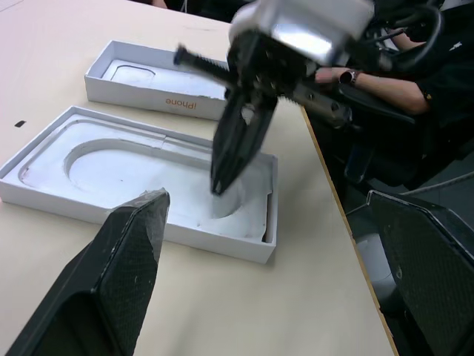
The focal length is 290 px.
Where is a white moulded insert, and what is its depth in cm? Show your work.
Position in the image: (92, 161)
Edges: (21, 149), (277, 211)
Apparent span = √((277 − 21)² + (211 − 149)²) = 263 px
Actual span ≈ 19.6 cm
Distance from the camera = focal length × actual span ÷ apparent span = 290 × 19.6 ÷ 263 = 21.6 cm
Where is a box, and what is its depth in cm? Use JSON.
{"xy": [134, 76], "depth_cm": 34.5}
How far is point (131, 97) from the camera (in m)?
0.294
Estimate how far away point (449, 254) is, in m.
0.064
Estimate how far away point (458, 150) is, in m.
0.819
